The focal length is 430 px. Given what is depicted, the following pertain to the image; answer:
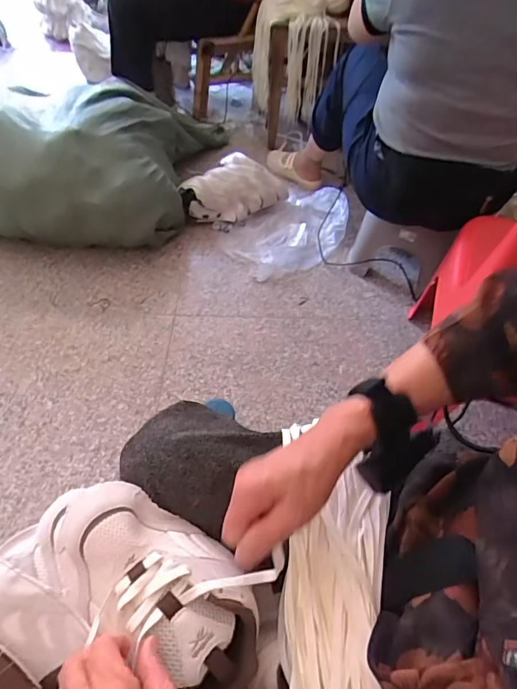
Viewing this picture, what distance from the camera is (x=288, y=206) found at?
1406 millimetres

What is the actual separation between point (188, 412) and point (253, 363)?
0.579m

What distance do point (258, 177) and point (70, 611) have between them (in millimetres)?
1274

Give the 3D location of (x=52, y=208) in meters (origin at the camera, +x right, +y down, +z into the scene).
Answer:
(-0.529, -0.348, 1.115)

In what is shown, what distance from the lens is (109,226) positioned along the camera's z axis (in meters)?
1.166

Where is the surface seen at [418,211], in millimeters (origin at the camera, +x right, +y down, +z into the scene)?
(368, -306, 1003)

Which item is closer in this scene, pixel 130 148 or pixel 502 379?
pixel 502 379

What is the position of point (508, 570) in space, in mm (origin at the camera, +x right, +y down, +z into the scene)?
(138, 125, 240)

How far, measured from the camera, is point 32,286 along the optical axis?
1.197 meters

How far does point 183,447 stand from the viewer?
436 mm

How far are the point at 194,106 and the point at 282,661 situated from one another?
2047mm

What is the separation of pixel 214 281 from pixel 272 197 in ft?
1.273

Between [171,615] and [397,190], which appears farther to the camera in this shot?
[397,190]

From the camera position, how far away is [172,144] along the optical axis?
1365mm

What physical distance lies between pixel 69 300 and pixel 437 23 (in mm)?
1026

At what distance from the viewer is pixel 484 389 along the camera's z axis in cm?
35.9

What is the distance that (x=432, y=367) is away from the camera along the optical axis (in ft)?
1.174

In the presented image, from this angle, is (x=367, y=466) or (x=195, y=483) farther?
(x=195, y=483)

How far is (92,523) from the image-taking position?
378 mm

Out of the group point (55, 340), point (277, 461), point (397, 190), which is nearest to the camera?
point (277, 461)

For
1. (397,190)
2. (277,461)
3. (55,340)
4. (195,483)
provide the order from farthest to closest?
(55,340) → (397,190) → (195,483) → (277,461)

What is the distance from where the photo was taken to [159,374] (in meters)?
1.027

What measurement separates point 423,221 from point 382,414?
2.695 ft
